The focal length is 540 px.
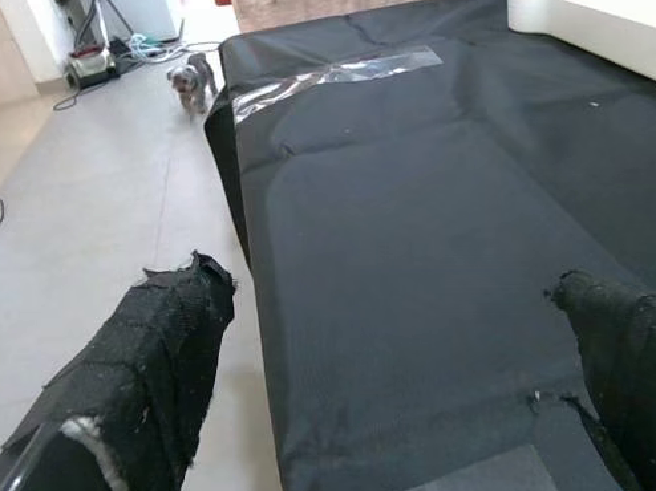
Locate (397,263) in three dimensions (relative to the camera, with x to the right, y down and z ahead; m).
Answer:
(0.031, 0.008, 0.241)

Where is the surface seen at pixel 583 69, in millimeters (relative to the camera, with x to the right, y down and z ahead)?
(193, -133, 390)

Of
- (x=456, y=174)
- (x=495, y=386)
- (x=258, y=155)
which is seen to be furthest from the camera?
(x=258, y=155)

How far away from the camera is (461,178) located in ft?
0.95

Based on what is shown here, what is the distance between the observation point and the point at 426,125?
0.35 m

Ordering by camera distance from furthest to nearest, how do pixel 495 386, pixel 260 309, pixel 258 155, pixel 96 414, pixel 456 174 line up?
pixel 258 155 → pixel 456 174 → pixel 260 309 → pixel 495 386 → pixel 96 414

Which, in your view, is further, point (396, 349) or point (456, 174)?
point (456, 174)

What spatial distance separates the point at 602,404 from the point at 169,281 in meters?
0.07

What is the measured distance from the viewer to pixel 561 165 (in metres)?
0.28

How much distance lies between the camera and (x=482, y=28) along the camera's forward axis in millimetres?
512

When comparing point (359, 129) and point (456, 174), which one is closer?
point (456, 174)

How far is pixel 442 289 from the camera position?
0.22 meters

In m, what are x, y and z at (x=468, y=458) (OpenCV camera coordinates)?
(0.042, 0.064, 0.163)

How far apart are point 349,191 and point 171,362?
22.7cm

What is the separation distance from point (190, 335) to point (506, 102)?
1.081 feet

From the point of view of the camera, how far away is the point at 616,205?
24.9 cm

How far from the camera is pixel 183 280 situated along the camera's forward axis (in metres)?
0.09

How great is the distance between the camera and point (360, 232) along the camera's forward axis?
0.26m

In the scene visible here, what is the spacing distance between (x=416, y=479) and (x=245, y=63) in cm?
46.4

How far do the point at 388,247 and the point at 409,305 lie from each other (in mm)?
40

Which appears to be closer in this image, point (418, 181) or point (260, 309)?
point (260, 309)

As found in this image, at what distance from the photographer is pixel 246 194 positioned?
0.32m

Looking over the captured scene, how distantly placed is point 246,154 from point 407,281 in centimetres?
17.5
